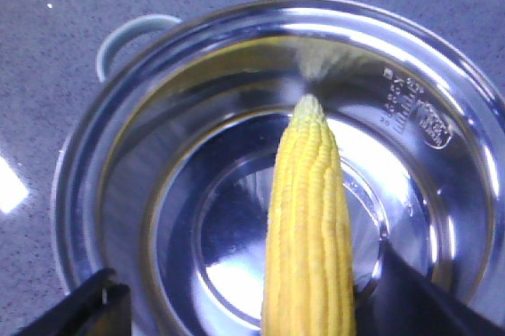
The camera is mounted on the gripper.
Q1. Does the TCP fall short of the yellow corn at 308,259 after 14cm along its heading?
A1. No

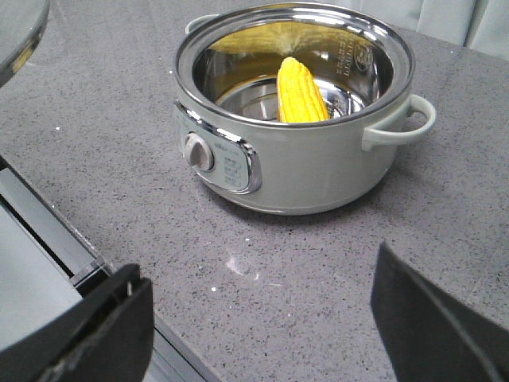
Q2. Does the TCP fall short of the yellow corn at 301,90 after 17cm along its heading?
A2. Yes

